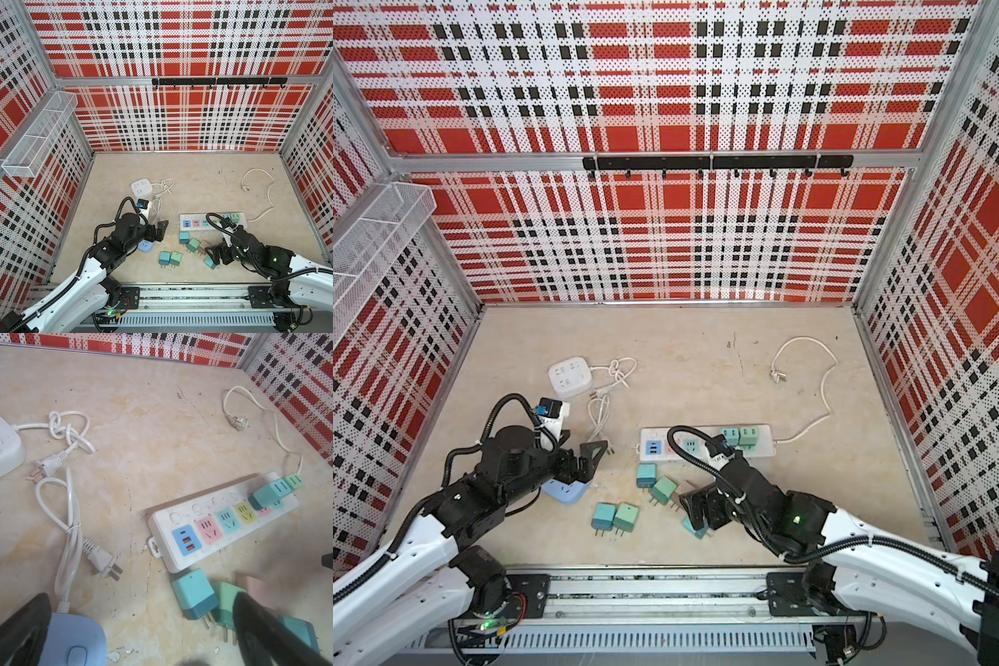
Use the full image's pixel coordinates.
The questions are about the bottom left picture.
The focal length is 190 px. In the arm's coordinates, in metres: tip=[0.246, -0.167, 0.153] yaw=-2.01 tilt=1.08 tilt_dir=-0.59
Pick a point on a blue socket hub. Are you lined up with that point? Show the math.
Blue socket hub: pixel (72, 638)
Spot straight below the gripper: (105, 619)
Gap right in the image: about -0.032 m
Gap up in the image: about -0.016 m
Image right, in the arm's axes = (cos(yaw), sin(yaw)) = (cos(-2.01), sin(-2.01)) = (-0.425, -0.905)
Image up, in the arm's axes = (-sin(yaw), cos(yaw)) = (0.905, -0.425)
Move = gap right * image right + gap up * image up = -0.032 * (-0.425, -0.905) + (-0.016) * (0.905, -0.425) = (-0.001, 0.036) m
Goal = tip + move = (0.246, -0.167) + (-0.001, 0.036) = (0.245, -0.131) m
Distance to move = sqrt((-0.001)^2 + 0.036^2) = 0.036 m
Lined up (within 0.02 m)? 0.036 >= 0.02, so no
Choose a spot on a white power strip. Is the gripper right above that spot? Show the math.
White power strip: pixel (162, 529)
Spot straight below the gripper: (105, 619)
Gap right in the image: about 0.062 m
Gap up in the image: about 0.094 m
Image right, in the arm's axes = (cos(yaw), sin(yaw)) = (cos(-2.01), sin(-2.01)) = (-0.425, -0.905)
Image up, in the arm's axes = (-sin(yaw), cos(yaw)) = (0.905, -0.425)
Move = gap right * image right + gap up * image up = 0.062 * (-0.425, -0.905) + 0.094 * (0.905, -0.425) = (0.059, -0.096) m
Goal = tip + move = (0.246, -0.167) + (0.059, -0.096) = (0.305, -0.263) m
Distance to move = sqrt(0.059^2 + (-0.096)^2) = 0.113 m
Lined up (within 0.02 m)? 0.113 >= 0.02, so no
